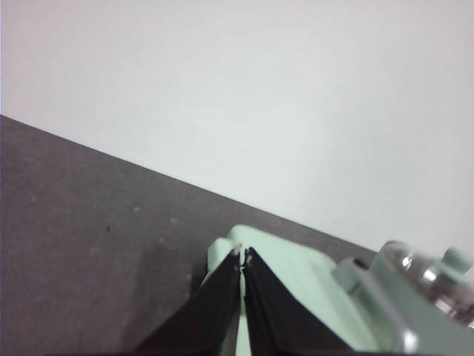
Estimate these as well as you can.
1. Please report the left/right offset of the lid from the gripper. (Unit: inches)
right 9.4 inches
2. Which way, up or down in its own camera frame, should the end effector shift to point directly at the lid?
down
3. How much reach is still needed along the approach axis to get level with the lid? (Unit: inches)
9.4 inches
